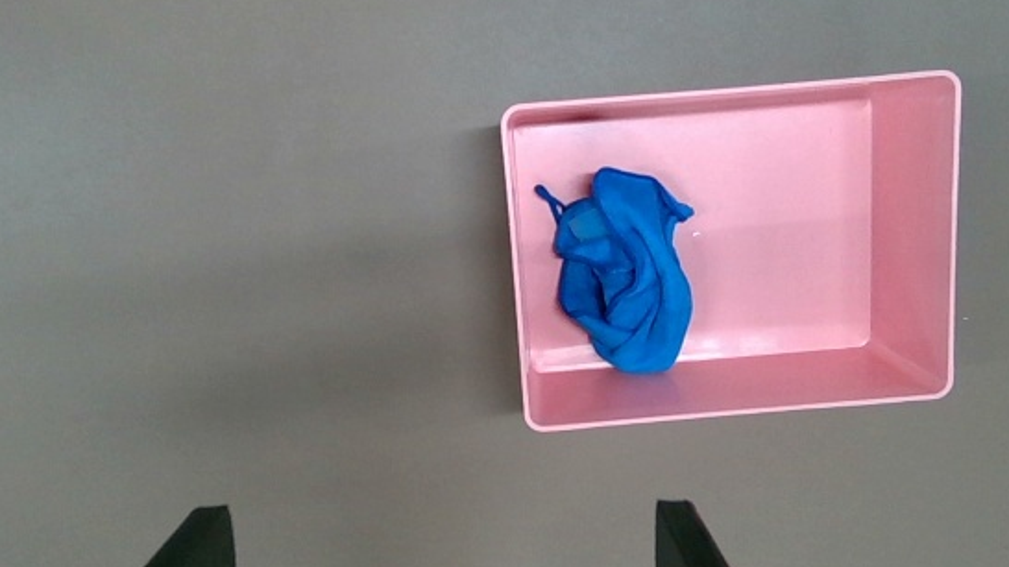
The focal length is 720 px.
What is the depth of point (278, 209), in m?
0.611
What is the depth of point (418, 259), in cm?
61.8
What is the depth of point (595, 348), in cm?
60.3
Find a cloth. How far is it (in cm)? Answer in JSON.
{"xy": [627, 272], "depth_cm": 58.3}
